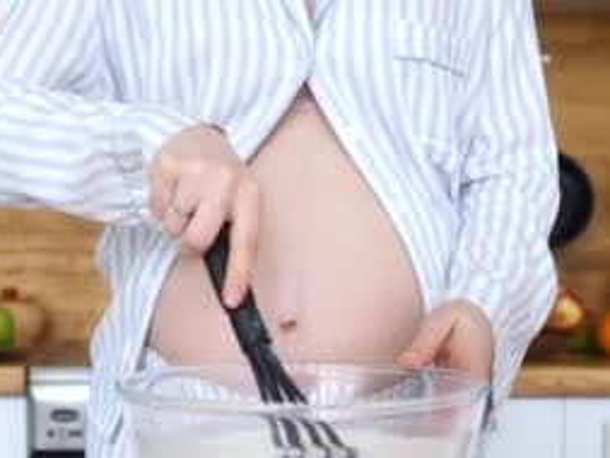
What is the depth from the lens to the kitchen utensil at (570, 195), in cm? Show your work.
Edges: (566, 153), (555, 251)
Physical size parallel to the image plane ≈ 20.2 cm
Apparent size = √((566 − 555)² + (251 − 153)²) = 99 px
Focal length ≈ 1260 px
Distance = focal length × physical size ÷ apparent size = 1260 × 20.2 ÷ 99 = 257.1 cm
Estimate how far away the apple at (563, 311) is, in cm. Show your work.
Edges: (569, 290), (552, 332)
Physical size parallel to the image plane ≈ 8.1 cm
Apparent size = √((569 − 552)² + (332 − 290)²) = 45 px
Distance = focal length × physical size ÷ apparent size = 1260 × 8.1 ÷ 45 = 226.8 cm
